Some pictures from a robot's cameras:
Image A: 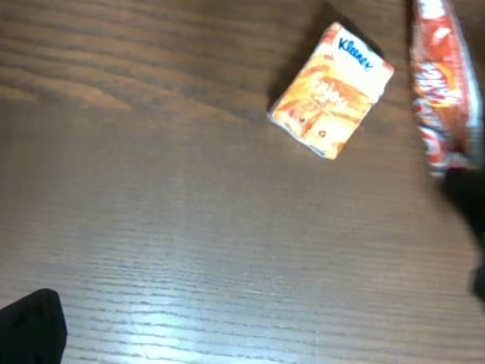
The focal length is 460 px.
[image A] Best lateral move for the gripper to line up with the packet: right.
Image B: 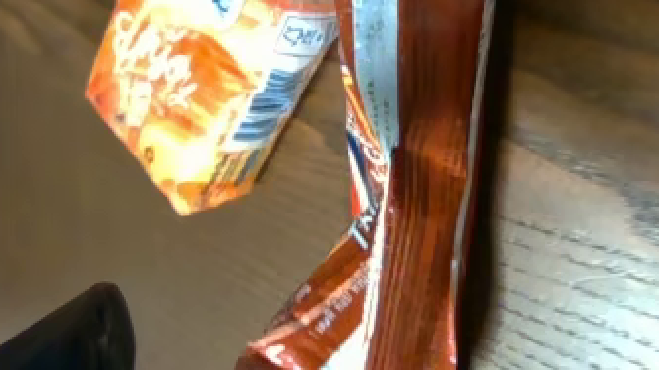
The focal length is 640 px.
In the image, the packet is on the left.
